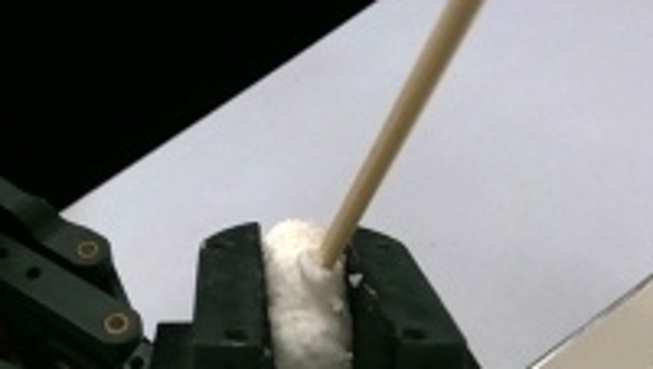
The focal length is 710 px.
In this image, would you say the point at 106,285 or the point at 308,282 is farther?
the point at 106,285

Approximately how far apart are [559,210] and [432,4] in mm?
229

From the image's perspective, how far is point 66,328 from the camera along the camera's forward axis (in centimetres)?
13.6

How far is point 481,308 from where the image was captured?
22.2cm

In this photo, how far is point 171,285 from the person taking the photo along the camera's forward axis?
1.034 feet

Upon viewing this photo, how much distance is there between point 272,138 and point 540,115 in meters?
0.15

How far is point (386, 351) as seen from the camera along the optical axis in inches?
3.13

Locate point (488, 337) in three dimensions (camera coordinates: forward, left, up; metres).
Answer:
(0.211, -0.046, -0.045)

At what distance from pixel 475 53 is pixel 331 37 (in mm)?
133

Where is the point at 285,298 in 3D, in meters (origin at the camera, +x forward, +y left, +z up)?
(0.096, 0.006, -0.016)

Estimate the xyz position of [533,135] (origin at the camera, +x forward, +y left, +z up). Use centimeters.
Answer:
(28.6, -7.8, 1.8)

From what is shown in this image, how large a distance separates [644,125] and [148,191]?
0.26m

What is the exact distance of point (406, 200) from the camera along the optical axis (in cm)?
28.8

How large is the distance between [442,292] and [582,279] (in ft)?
0.14

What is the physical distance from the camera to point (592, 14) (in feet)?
1.12

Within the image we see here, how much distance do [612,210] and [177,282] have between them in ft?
0.59

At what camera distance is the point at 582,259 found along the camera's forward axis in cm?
22.1

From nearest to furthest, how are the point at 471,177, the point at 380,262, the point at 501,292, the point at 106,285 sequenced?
the point at 380,262 < the point at 106,285 < the point at 501,292 < the point at 471,177

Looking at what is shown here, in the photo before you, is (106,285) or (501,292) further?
(501,292)

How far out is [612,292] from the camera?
206 millimetres

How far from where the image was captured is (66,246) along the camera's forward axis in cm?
15.1

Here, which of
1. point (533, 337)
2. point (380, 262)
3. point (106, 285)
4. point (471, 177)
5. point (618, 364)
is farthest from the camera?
point (471, 177)
